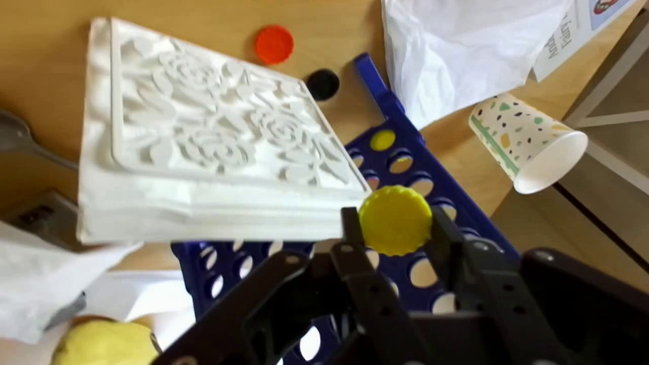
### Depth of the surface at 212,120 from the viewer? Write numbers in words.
twenty-two centimetres

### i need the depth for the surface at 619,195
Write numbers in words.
ninety-five centimetres

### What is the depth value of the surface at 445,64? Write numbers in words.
thirty-eight centimetres

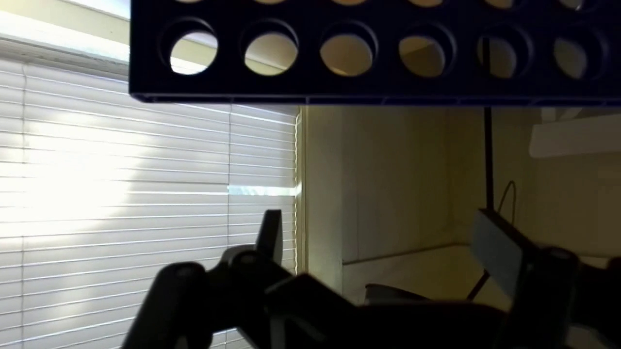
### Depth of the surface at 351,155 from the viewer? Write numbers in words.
ninety-three centimetres

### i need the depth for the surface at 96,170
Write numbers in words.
fifty-six centimetres

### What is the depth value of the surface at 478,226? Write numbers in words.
fifteen centimetres

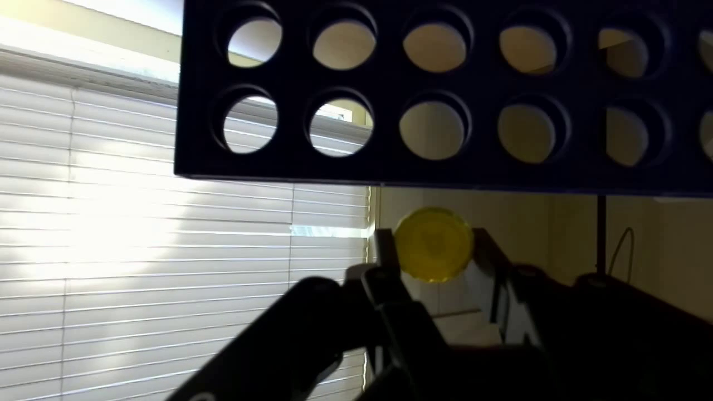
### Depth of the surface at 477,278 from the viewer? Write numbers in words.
fifteen centimetres

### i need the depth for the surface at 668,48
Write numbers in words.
fourteen centimetres

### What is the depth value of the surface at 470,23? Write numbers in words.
fifteen centimetres

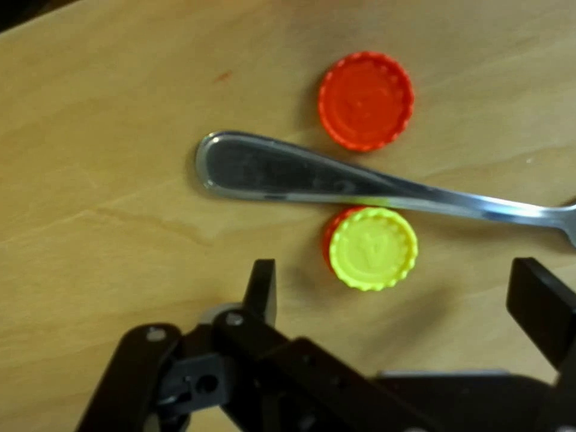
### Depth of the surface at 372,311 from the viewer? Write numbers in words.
eighteen centimetres

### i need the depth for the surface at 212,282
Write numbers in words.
eighteen centimetres

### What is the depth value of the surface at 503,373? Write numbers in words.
nine centimetres

